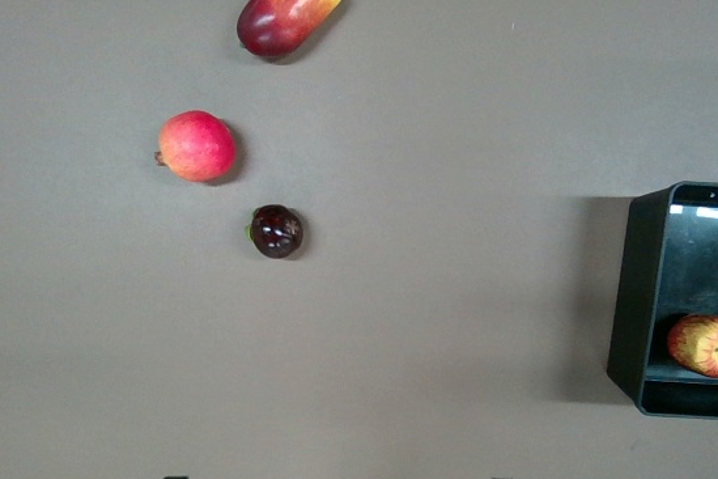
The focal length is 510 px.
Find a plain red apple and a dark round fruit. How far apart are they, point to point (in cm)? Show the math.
Plain red apple: pixel (198, 145), depth ≈ 53.8 cm
Dark round fruit: pixel (276, 230), depth ≈ 56.0 cm
Offset across the image ≈ 11.9 cm
Depth offset = 56.0 - 53.8 = 2.2 cm
Distance = sqrt(offset across the image^2 + depth offset^2) = sqrt(11.9^2 + 2.2^2) = 12.1 cm
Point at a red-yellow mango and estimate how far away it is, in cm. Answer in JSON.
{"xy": [288, 17], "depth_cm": 52.1}
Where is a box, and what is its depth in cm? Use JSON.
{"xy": [641, 295], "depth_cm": 53.9}
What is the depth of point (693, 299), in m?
0.61
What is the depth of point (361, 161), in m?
0.59
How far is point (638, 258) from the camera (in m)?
0.56
